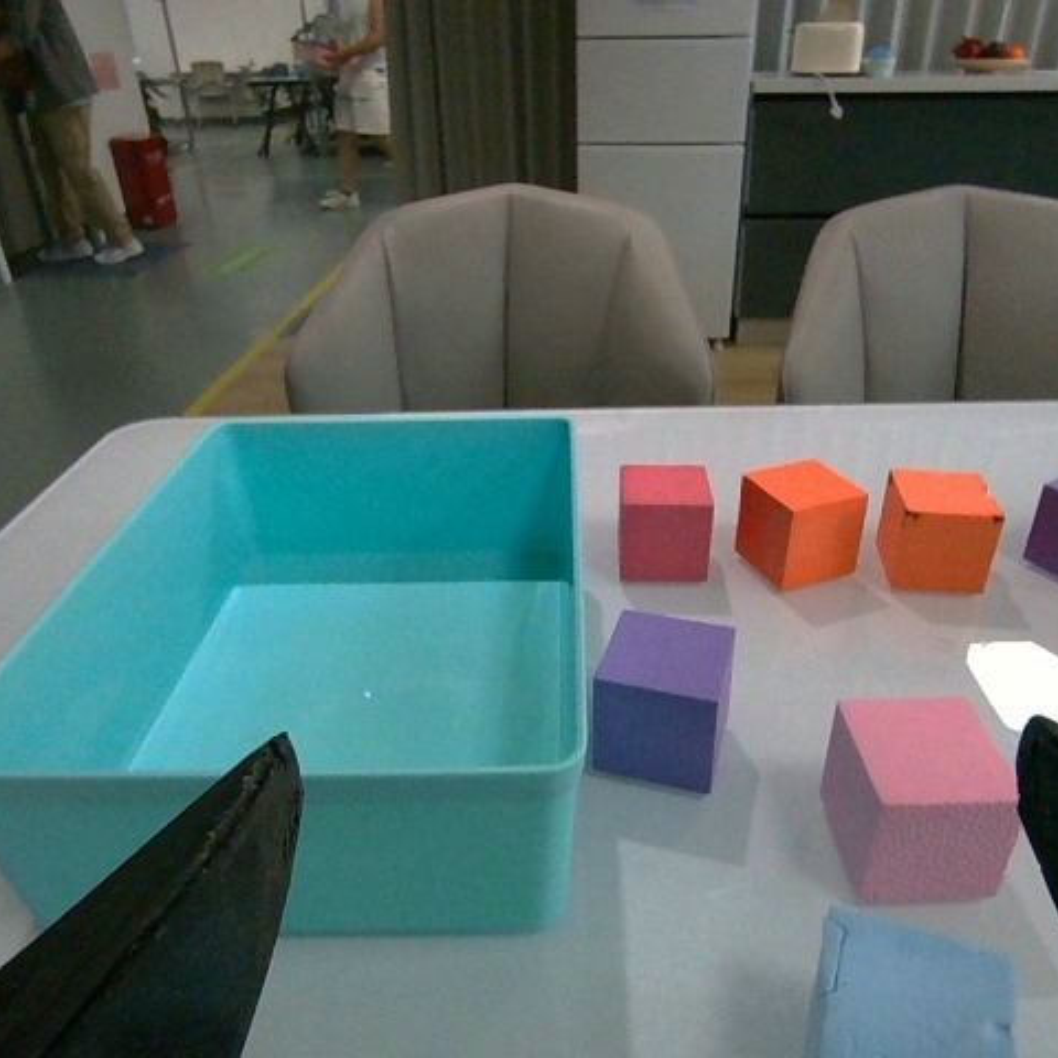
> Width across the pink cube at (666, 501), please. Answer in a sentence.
The width of the pink cube at (666, 501) is 5.8 centimeters.
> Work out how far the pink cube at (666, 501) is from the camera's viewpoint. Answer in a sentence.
From the look of it, the pink cube at (666, 501) is 56.2 centimeters from the camera.
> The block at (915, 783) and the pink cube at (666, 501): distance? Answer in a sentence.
The block at (915, 783) and the pink cube at (666, 501) sit about 25.8 centimeters from each other.
